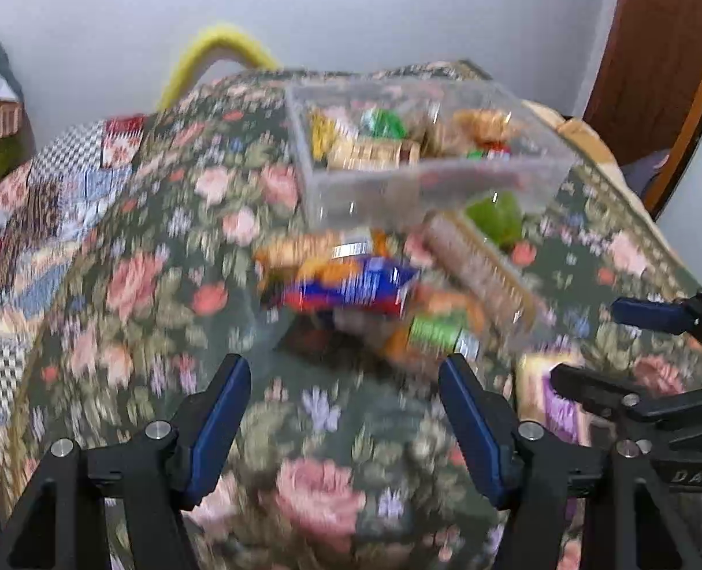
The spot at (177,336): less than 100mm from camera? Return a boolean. false
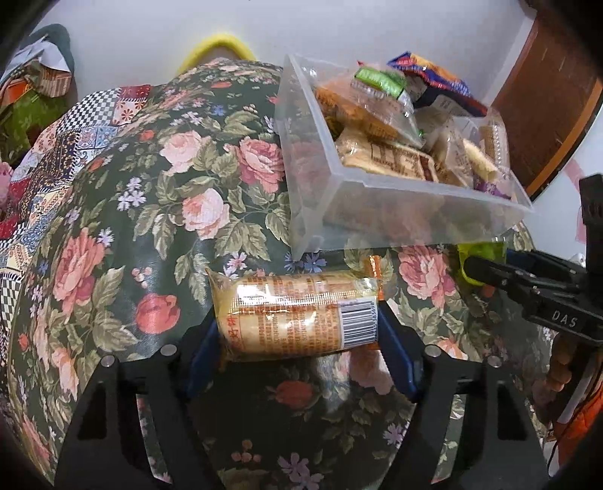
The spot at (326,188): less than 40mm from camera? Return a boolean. false
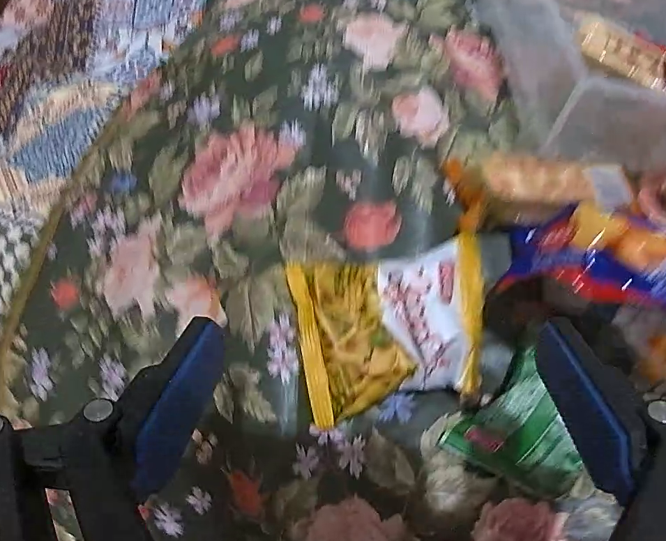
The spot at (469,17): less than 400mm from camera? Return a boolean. true
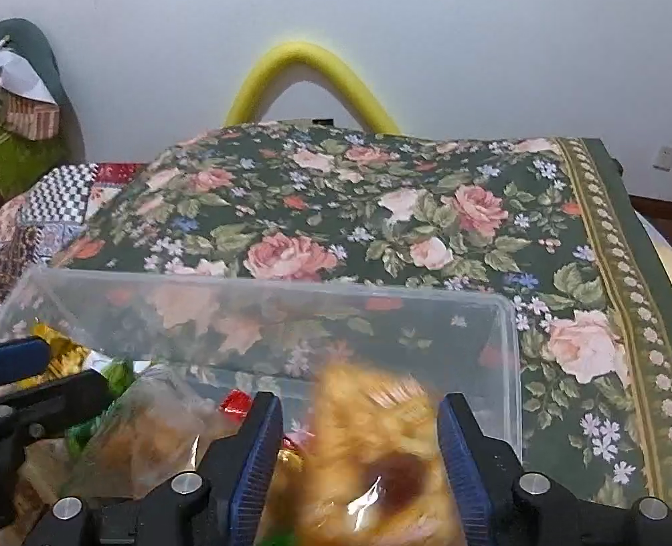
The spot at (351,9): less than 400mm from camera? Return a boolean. false
